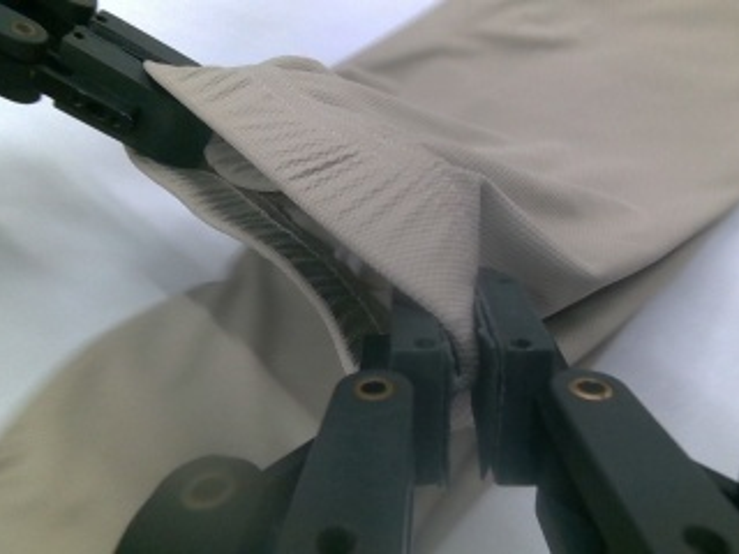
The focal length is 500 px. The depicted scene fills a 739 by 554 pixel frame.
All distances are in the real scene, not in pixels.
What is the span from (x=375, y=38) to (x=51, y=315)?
0.688ft

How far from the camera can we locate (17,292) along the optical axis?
0.660ft

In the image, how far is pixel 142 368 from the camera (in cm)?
18.3

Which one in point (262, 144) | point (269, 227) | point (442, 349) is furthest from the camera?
point (269, 227)

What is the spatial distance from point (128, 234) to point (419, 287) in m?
0.162

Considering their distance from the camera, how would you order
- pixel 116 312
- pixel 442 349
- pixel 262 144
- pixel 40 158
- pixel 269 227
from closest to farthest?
pixel 442 349
pixel 262 144
pixel 269 227
pixel 116 312
pixel 40 158

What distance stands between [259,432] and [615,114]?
0.646 feet

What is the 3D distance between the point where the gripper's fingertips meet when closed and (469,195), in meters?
0.030

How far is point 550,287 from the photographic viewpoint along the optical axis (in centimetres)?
15.5

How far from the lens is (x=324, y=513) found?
50 mm

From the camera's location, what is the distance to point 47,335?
188 millimetres

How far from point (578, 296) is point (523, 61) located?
5.67 inches

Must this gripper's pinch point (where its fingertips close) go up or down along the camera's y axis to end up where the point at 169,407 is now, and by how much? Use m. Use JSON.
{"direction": "down", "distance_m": 0.036}

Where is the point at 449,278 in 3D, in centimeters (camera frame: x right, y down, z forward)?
(1.6, 0.0, 9.7)

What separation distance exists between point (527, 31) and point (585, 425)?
0.827 ft

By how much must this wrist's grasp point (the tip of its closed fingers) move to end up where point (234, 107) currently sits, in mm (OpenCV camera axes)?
(-49, -49, 11)

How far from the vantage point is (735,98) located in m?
0.210

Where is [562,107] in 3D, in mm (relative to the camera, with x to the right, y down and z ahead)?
(89, -78, 224)

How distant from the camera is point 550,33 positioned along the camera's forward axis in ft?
0.824

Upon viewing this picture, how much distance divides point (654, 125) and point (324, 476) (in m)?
0.219

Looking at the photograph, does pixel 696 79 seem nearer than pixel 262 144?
No

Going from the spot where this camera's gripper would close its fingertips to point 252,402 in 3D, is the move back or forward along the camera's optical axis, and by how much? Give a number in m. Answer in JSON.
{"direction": "forward", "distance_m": 0.059}

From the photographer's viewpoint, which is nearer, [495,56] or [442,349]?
[442,349]

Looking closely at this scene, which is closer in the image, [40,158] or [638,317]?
[638,317]

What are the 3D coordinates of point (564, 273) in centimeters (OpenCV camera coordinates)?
(6.1, -0.1, 15.2)

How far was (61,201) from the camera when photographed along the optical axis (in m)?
0.228

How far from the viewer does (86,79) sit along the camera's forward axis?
146 mm
